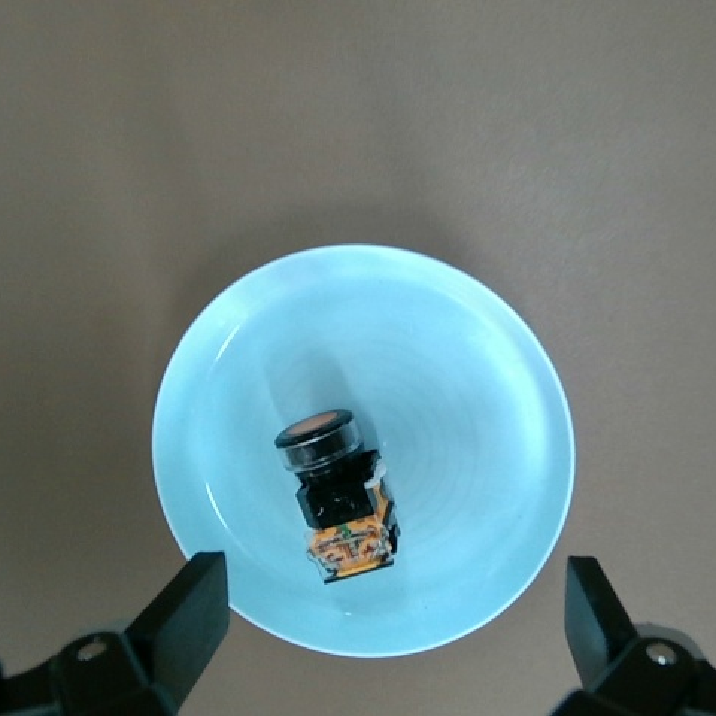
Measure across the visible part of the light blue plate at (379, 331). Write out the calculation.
Physical size ~ 18.5 cm
Edges: (223, 291), (505, 607)
Size in pixels = sqrt((505 - 223)**2 + (607 - 291)**2) = 424 px
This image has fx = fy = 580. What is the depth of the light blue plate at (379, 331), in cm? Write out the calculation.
Depth = focal length * physical size / size in pixels = 580 * 18.5 / 424 = 25.3 cm
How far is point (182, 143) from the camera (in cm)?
25.4
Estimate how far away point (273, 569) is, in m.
0.28
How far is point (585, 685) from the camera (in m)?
0.12
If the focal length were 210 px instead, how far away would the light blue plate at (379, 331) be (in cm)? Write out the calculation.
Depth = focal length * physical size / size in pixels = 210 * 18.5 / 424 = 9.2 cm
